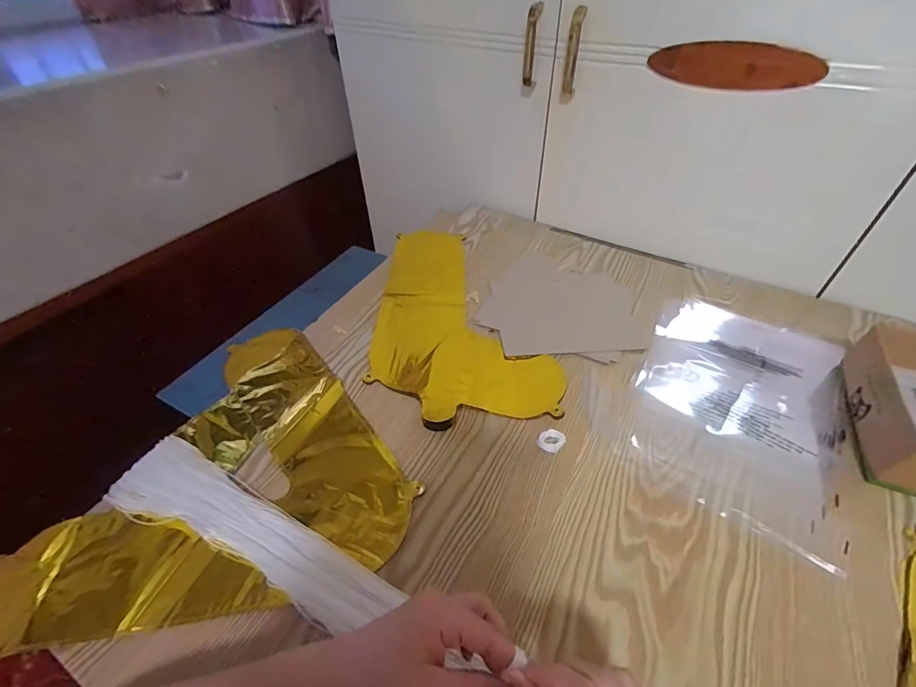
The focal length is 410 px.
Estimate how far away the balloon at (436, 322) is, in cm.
60.8
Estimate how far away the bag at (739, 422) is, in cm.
48.7
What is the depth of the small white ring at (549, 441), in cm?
45.0
